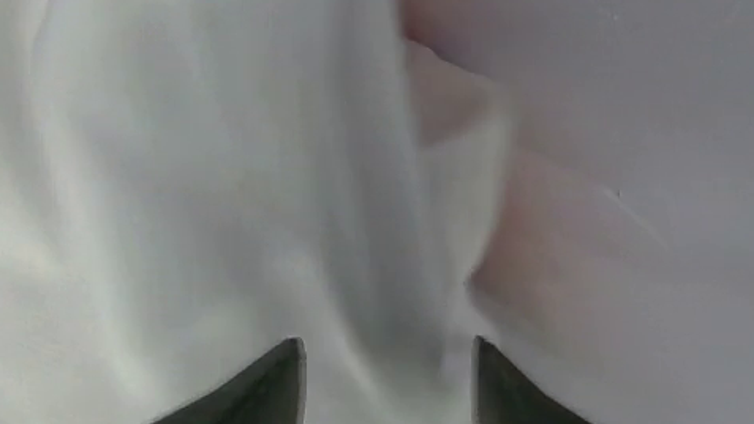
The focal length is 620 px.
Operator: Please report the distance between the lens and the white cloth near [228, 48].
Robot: 0.151 metres
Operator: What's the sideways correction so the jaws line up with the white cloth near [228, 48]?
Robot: 0.039 metres to the left
